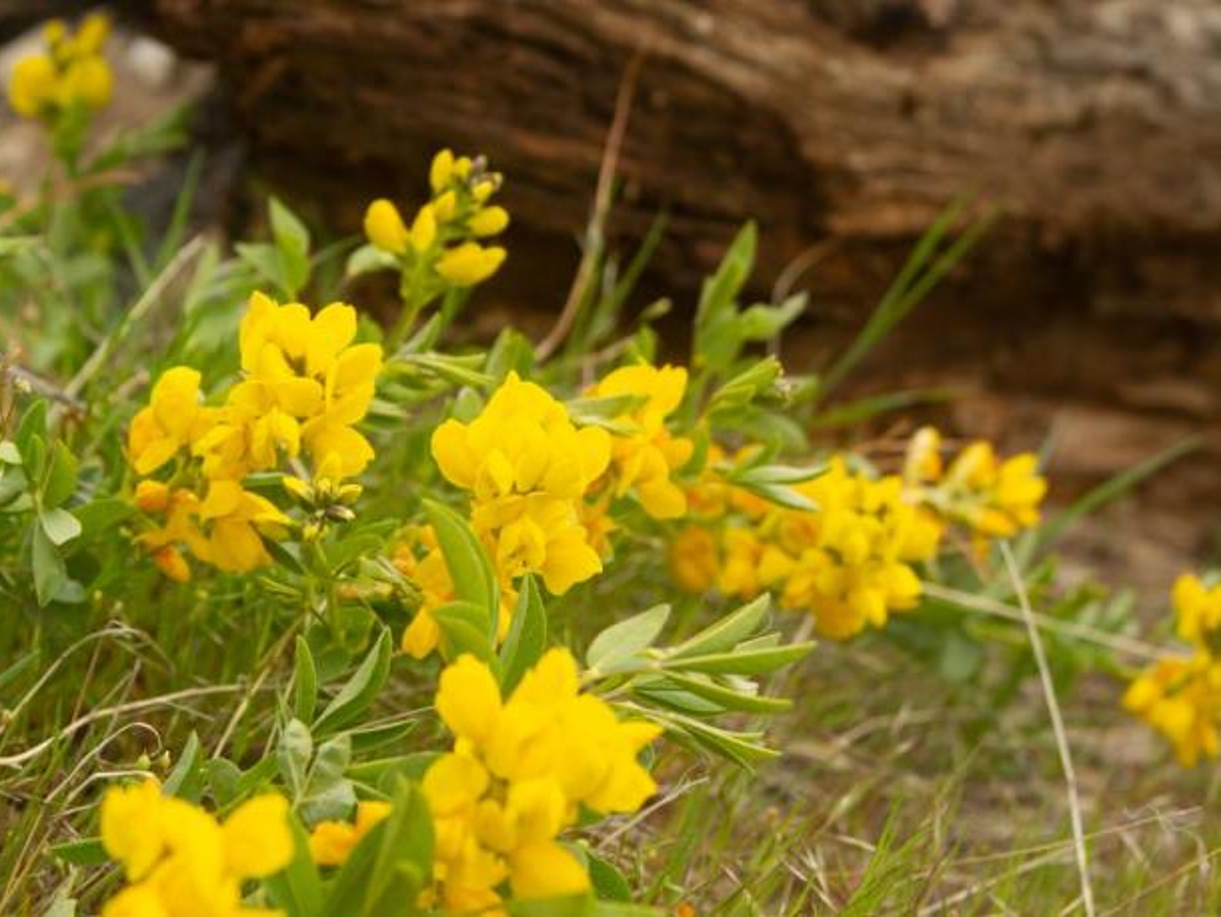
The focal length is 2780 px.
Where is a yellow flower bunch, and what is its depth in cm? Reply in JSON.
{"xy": [519, 493], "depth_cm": 74.0}
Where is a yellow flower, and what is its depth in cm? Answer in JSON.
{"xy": [819, 551], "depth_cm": 92.5}
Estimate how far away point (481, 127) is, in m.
1.185
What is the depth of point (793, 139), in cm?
120.8
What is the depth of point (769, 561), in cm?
93.7
